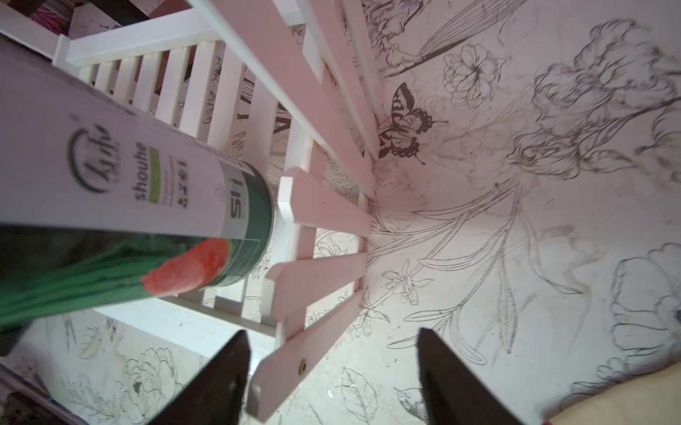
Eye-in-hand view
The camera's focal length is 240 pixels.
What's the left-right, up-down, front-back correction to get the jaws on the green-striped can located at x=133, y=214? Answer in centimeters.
Go 6.1 centimeters left, 5.4 centimeters up and 0.1 centimeters forward.
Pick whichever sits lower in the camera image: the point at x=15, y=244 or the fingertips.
The fingertips are lower in the camera image.
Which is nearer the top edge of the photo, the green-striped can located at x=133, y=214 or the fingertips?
The green-striped can located at x=133, y=214 is nearer the top of the photo than the fingertips.
